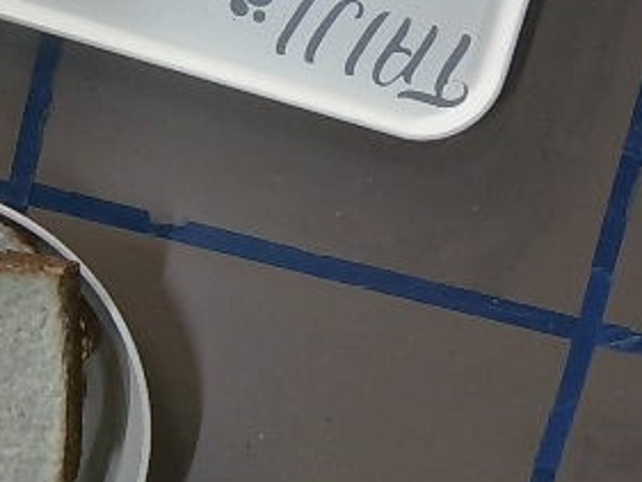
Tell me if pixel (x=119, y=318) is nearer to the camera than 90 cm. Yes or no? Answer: yes
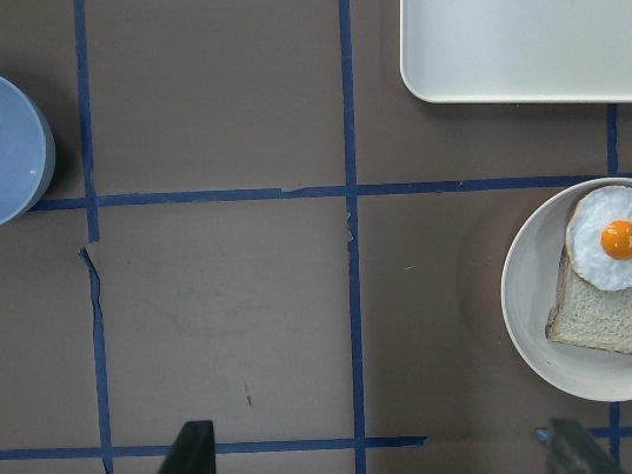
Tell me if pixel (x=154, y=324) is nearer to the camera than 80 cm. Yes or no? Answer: yes
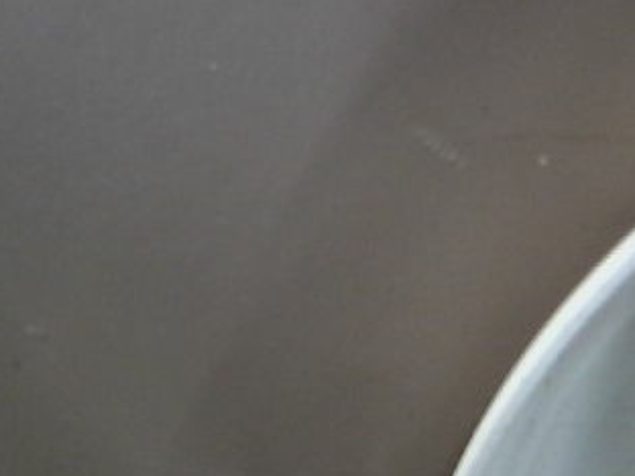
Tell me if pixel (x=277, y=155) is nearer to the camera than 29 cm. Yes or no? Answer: yes
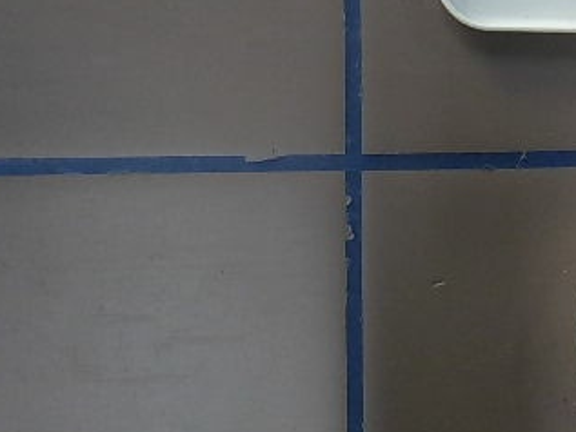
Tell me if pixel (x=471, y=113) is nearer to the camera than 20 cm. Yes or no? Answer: no
